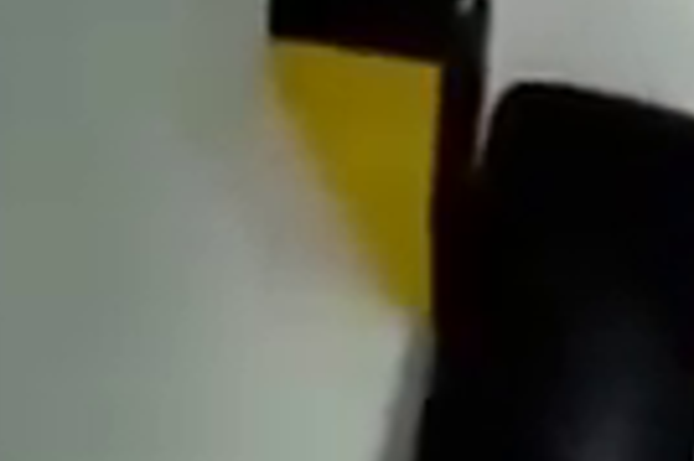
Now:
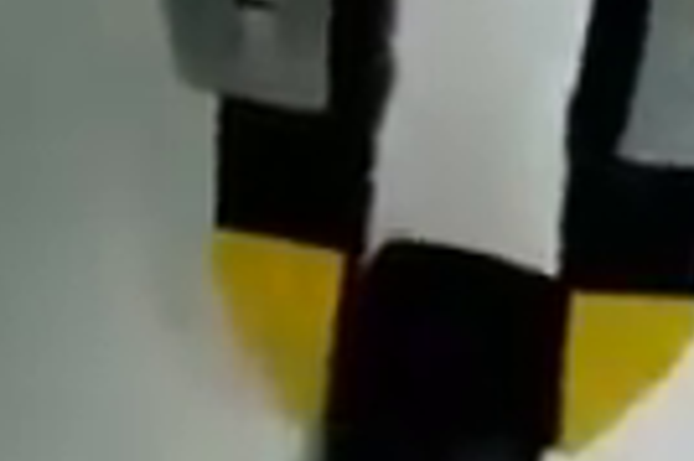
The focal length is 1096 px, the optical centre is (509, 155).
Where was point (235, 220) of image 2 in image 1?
[297, 26]
